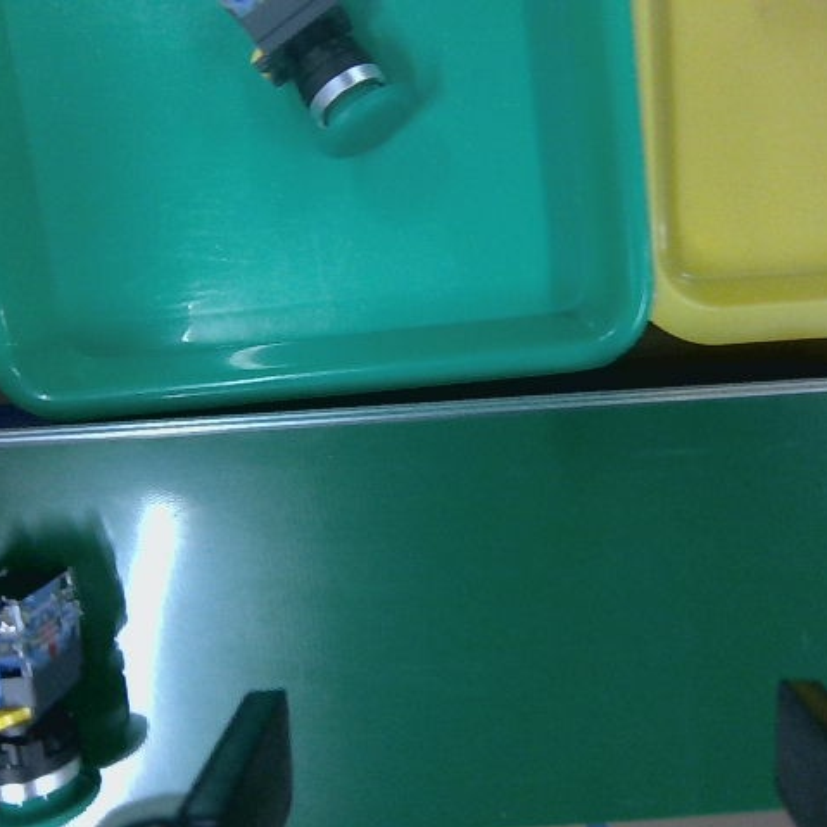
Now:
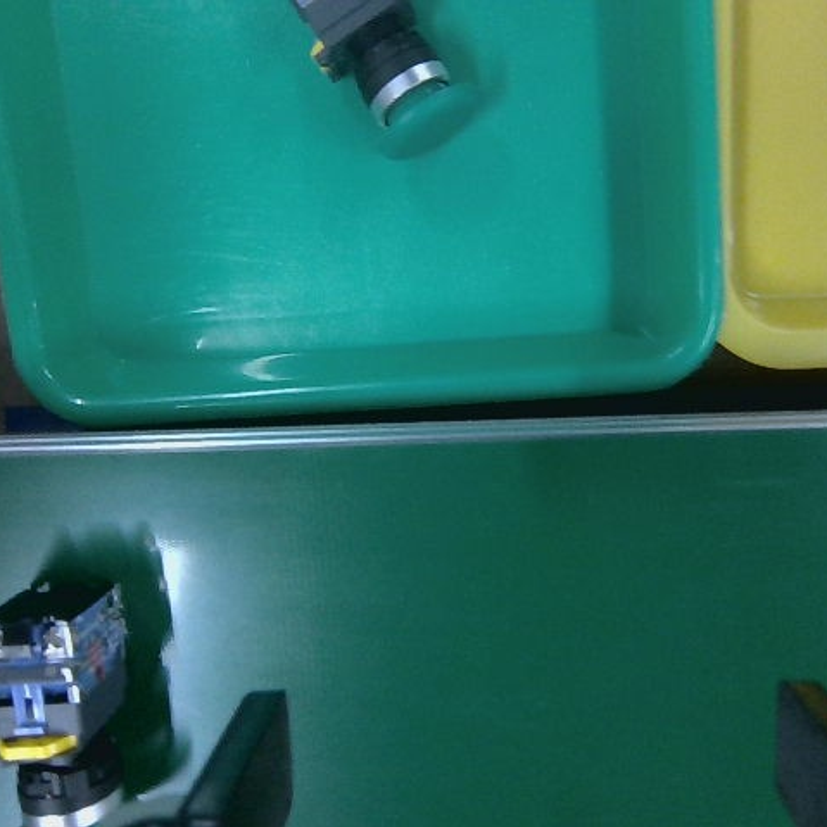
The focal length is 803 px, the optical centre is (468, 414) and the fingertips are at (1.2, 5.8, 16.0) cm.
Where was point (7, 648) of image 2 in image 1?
out of view
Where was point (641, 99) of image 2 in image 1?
[569, 95]
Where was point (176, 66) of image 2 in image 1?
[128, 77]
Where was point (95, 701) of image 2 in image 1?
[49, 676]
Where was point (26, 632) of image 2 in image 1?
out of view
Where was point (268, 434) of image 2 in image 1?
[224, 421]
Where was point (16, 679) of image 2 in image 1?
out of view
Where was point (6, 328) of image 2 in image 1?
out of view
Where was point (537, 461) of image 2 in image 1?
[490, 438]
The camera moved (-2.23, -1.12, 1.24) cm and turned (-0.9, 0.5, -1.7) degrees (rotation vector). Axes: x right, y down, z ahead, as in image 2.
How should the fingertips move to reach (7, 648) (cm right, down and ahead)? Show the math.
Match in image 1: out of view, so can't triangulate
Estimated depth ≈ 22.7 cm
Right of the camera = (x - centre x) × depth / focal length = (7 - 468) × 22.7 / 803 = -13.0 cm
Down from the camera = (y - centre y) × depth / focal length = (648 - 414) × 22.7 / 803 = 6.6 cm
From the fingertips = (right, down, depth) - fingertips = (-13.0, 6.6, 22.7) - (1.2, 5.8, 16.0) = (-14.2, 0.8, 6.7) cm
Between the fingers? no
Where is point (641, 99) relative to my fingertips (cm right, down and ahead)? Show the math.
Match in image 1: (569, 95)
Lens distortion: small
Corrected for the turn = (569, 95) rotated by (0.9, -0.5, 1.7) degrees = (572, 84)
Shift in x = 572 - 641 = -69 px
Pixels from centre = 572 - 468 = 104 px
Depth = (focal length × move right - pixels from centre × move ahead) / shift = (803 × (-2.23) - 104 × 1.24) / (-69) = (-1790.69 - 128.96) / (-69) = -1919.65 / (-69) = 27.8 cm
Right of the camera = (x - centre x) × depth / focal length = (641 - 468) × 27.8 / 803 = 6.0 cm
Down from the camera = (y - centre y) × depth / focal length = (99 - 414) × 27.8 / 803 = -10.9 cm
From the fingertips = (right, down, depth) - fingertips = (6.0, -10.9, 27.8) - (1.2, 5.8, 16.0) = (4.8, -16.7, 11.8) cm
Between the fingers? no
